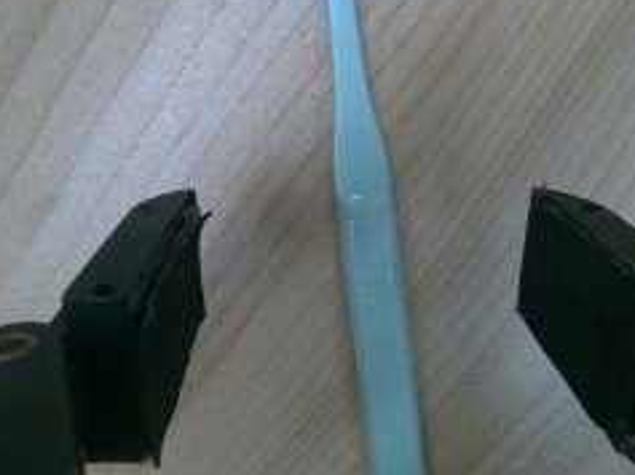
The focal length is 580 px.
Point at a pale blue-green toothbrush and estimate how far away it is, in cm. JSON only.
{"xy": [349, 79], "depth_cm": 12.3}
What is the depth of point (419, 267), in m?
0.13
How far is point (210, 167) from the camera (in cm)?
13.2
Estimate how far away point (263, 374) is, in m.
0.14
